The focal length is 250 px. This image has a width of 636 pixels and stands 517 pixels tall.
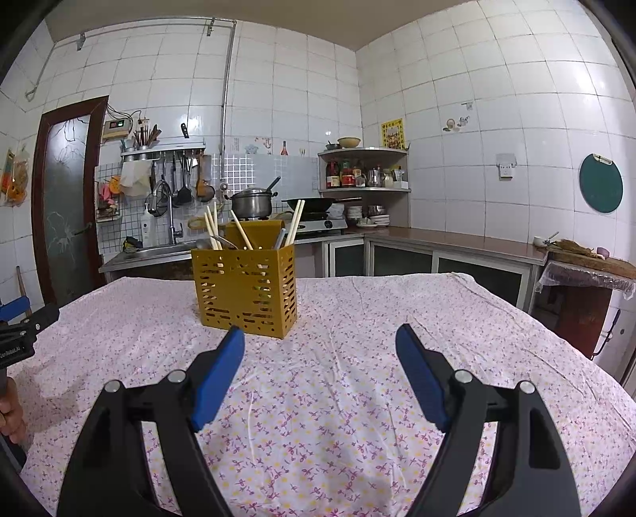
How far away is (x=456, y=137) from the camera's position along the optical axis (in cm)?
141.0

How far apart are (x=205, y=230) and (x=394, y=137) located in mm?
1728

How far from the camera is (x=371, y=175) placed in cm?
185.1

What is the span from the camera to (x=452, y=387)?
66 millimetres

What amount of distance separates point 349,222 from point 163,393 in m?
2.091

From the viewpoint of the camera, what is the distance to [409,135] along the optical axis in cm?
176.1

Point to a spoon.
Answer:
(222, 241)

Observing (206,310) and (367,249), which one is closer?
(206,310)

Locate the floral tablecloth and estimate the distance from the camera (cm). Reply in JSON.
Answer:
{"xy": [357, 398], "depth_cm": 21.8}

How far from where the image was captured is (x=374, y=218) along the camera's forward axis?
2006 millimetres

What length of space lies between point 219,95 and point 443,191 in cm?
184.0

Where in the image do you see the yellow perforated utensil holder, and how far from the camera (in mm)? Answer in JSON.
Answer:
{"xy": [244, 290], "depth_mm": 345}

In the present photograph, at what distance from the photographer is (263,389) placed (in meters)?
0.235

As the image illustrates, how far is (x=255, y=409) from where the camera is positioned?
8.02 inches

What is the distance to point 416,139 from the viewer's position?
67.50 inches

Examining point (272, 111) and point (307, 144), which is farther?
point (307, 144)

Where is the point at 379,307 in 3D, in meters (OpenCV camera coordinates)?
(0.111, 0.084, 0.438)

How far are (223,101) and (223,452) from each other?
1.983 meters

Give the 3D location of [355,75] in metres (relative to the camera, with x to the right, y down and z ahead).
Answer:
(0.389, -1.980, 2.033)
